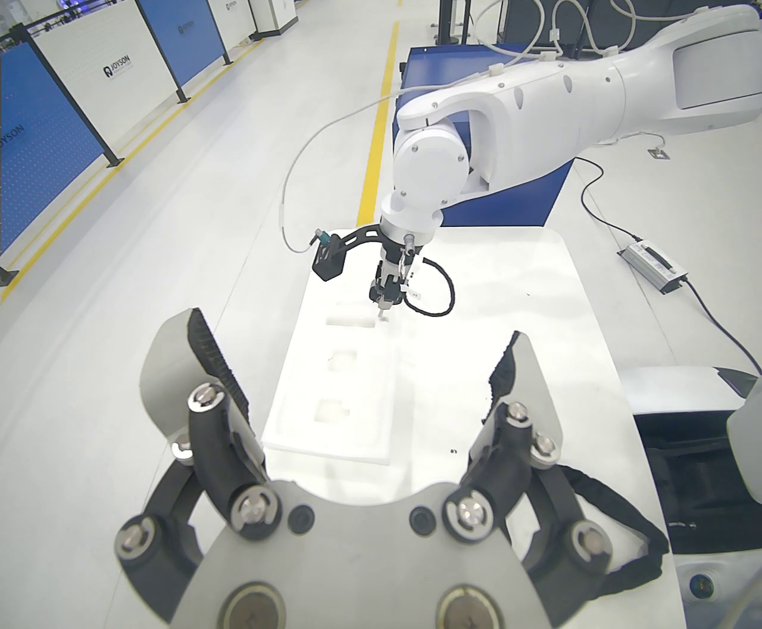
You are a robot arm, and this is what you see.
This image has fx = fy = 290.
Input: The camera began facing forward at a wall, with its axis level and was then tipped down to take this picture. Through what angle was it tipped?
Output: Approximately 55°
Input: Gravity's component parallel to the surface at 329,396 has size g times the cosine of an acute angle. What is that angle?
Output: Approximately 87°
